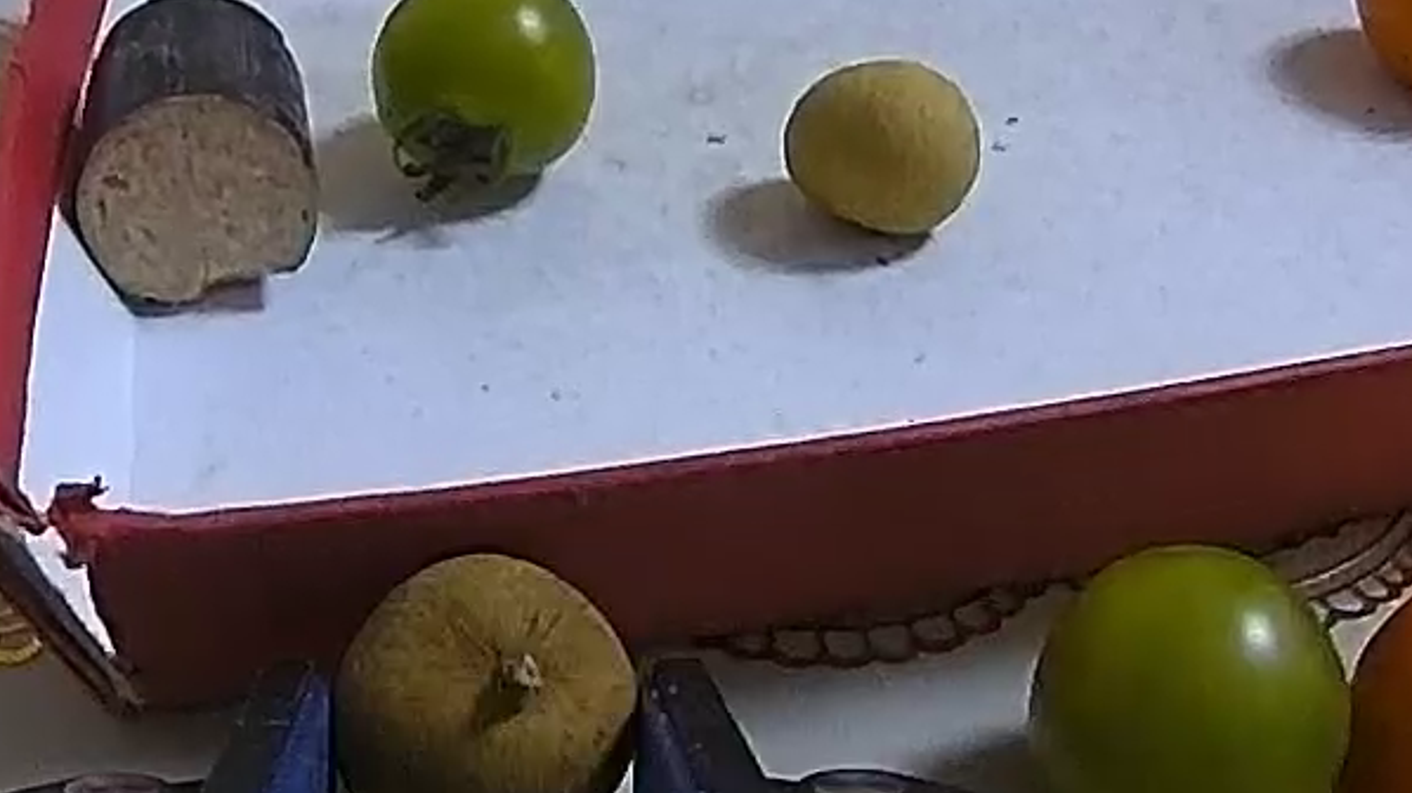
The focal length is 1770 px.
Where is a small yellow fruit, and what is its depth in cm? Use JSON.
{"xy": [884, 145], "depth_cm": 24.9}
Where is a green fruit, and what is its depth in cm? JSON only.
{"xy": [1186, 676], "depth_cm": 14.9}
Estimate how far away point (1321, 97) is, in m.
0.291
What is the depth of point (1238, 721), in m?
0.146
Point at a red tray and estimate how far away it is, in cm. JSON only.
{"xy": [1238, 293], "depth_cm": 24.4}
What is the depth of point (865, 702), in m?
0.184
